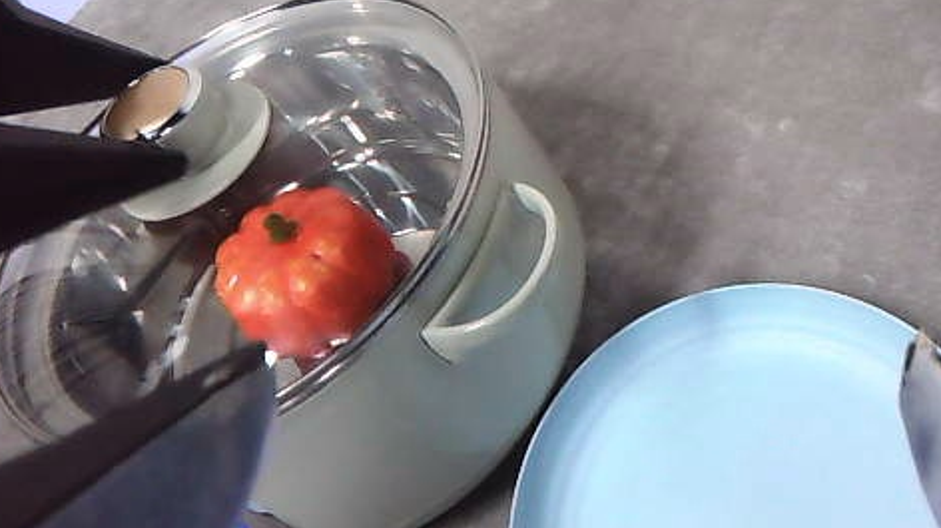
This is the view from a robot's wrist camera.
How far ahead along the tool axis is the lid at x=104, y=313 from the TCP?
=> 26 cm.
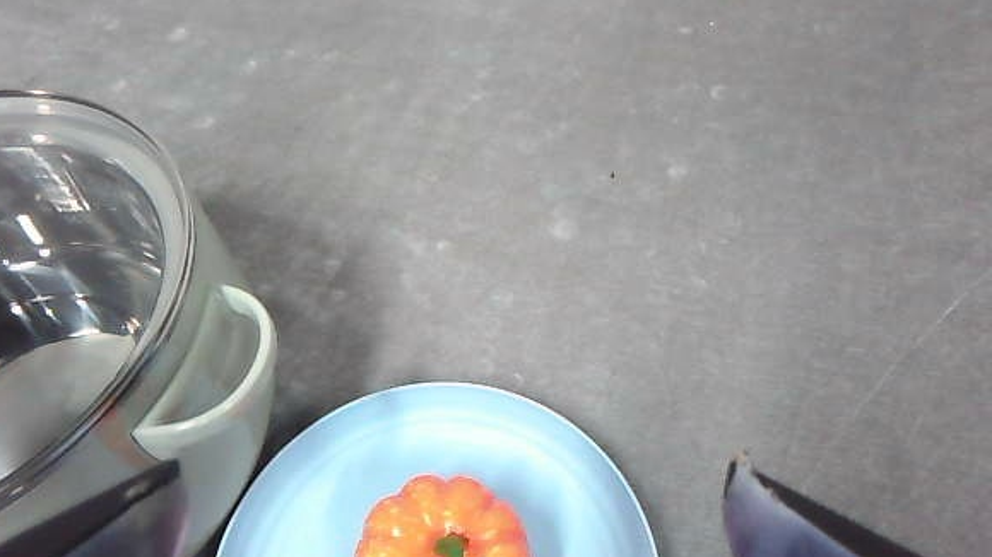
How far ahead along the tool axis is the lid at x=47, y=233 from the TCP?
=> 27 cm.
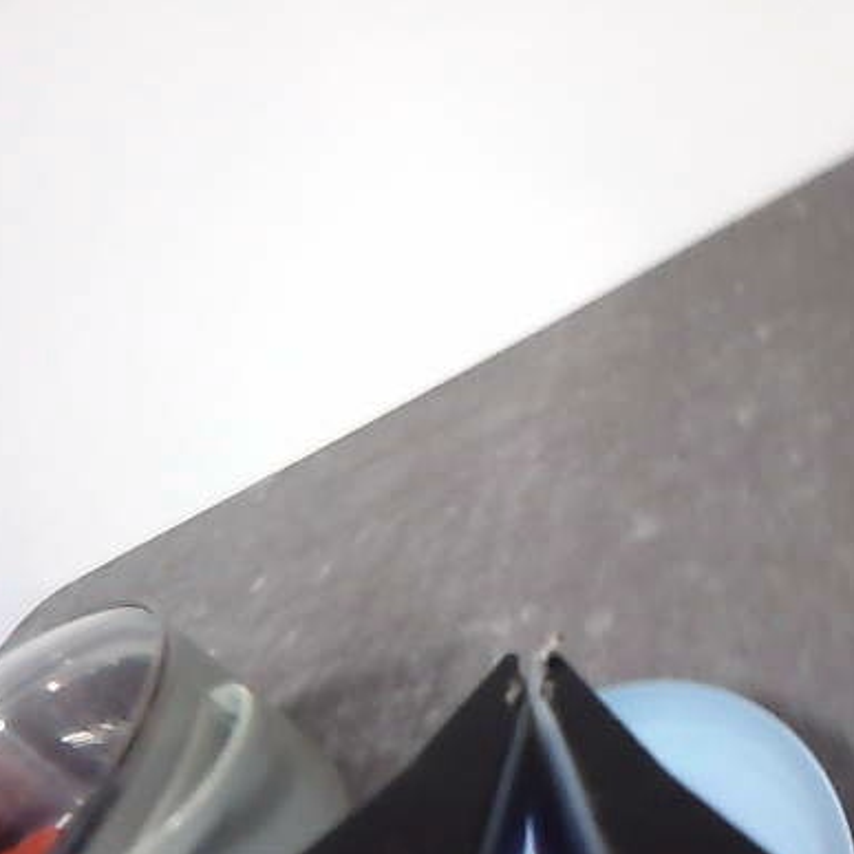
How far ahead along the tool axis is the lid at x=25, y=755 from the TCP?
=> 28 cm.
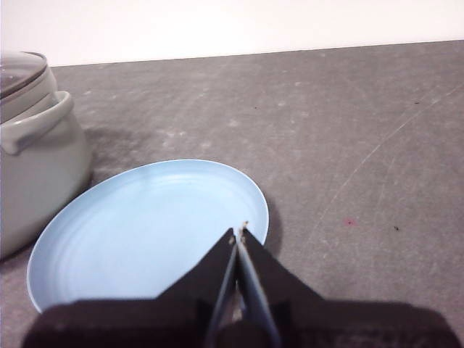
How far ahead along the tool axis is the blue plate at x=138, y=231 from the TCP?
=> 15 cm.
